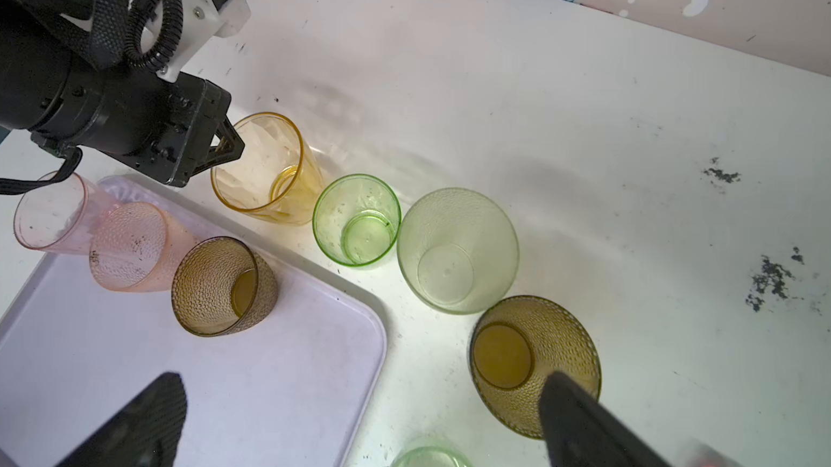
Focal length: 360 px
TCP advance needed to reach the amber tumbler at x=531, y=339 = 15.4 centimeters
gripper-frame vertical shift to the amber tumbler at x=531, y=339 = 16.1 centimeters down
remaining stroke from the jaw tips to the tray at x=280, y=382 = 15.8 centimeters
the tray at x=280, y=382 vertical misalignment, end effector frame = 21.4 centimeters down
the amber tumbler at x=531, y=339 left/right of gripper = right
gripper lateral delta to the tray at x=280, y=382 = 7.3 centimeters to the left
